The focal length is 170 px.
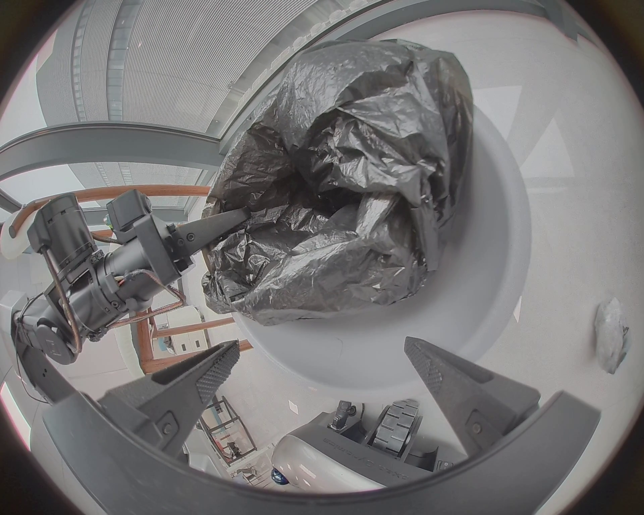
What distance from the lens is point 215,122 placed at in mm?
613

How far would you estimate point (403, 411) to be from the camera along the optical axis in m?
0.24

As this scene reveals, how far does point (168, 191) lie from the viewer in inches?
12.36

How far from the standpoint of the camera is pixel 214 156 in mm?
724

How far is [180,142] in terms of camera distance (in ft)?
1.92

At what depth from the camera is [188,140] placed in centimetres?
61.0
